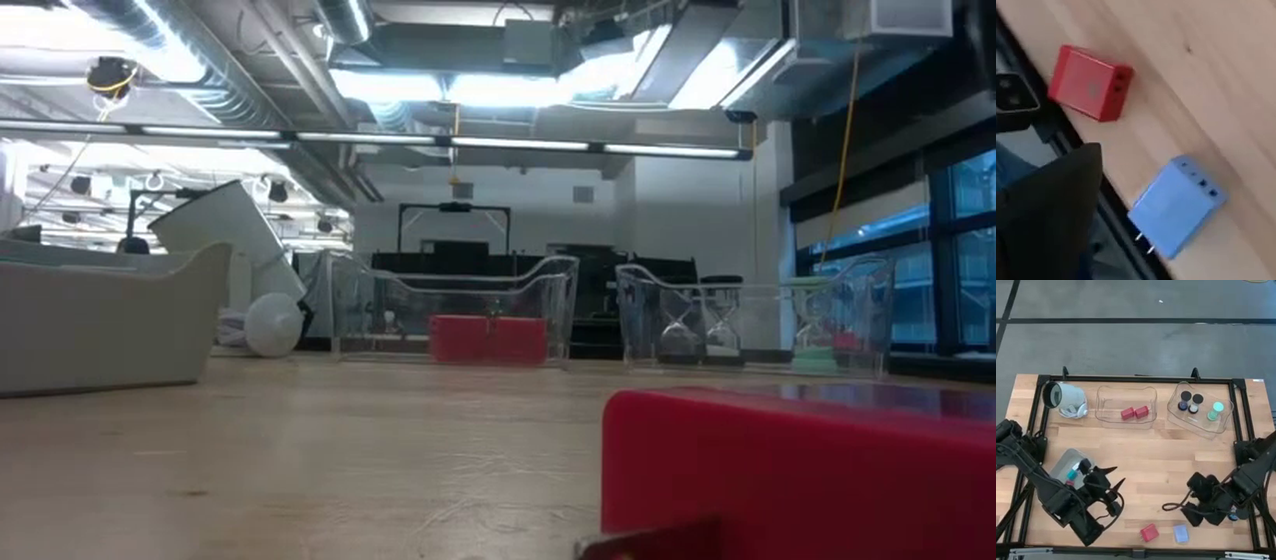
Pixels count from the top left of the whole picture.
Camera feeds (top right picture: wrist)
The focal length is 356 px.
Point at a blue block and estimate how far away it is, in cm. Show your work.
Pixel: (1177, 206)
Edge pixels: (1146, 237), (1205, 172)
Apparent size = √((1205 - 1146)² + (237 - 172)²) = 88 px
Physical size ≈ 6.2 cm
Depth = focal length × physical size / apparent size = 356 × 6.2 / 88 = 25.1 cm
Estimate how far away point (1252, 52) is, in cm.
24.5
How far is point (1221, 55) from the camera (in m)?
0.25
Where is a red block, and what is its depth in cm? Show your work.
Pixel: (1090, 82)
Edge pixels: (1054, 72), (1125, 97)
Apparent size = √((1125 - 1054)² + (97 - 72)²) = 75 px
Physical size ≈ 6.0 cm
Depth = focal length × physical size / apparent size = 356 × 6.0 / 75 = 28.5 cm
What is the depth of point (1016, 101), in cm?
29.3
